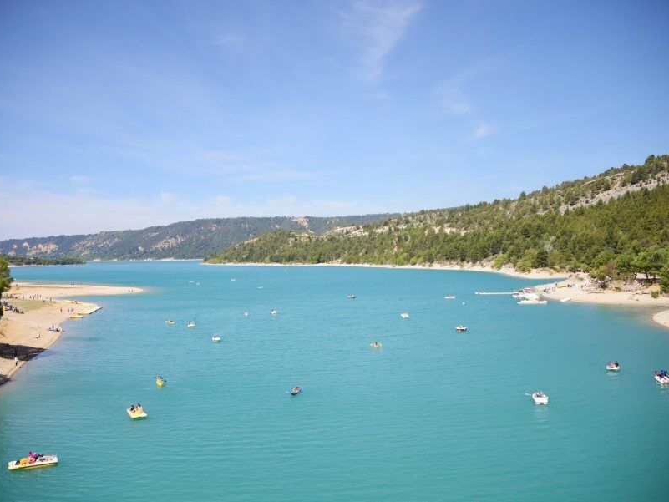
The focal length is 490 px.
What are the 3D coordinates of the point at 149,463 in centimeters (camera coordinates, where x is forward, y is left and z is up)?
(3931, 1491, -1711)

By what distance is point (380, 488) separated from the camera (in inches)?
1391

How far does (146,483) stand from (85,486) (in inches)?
172

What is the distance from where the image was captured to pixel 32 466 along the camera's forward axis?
125 feet

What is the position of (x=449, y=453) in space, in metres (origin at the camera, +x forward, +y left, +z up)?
(40.93, -9.55, -16.76)

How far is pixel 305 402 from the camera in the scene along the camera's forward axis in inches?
2122

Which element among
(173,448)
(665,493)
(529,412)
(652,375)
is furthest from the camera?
(652,375)

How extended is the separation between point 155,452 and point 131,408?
9990mm

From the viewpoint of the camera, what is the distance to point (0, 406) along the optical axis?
52.6 metres

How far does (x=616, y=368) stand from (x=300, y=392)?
41.0 meters

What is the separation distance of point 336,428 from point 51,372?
146ft

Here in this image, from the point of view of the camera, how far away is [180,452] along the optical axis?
41.2m

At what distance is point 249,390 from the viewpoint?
5872cm

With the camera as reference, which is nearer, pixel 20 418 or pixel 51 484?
pixel 51 484

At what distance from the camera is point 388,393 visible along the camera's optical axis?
5708cm

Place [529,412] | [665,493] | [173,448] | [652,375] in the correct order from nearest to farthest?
[665,493], [173,448], [529,412], [652,375]

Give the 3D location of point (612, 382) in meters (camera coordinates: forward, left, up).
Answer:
(59.56, -33.36, -15.81)

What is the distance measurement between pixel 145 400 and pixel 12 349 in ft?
122

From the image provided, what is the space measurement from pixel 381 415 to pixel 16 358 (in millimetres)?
56210

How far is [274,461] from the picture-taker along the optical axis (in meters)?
39.5

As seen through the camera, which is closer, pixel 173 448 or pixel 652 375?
pixel 173 448

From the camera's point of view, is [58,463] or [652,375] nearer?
[58,463]

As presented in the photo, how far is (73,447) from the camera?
42.1 m
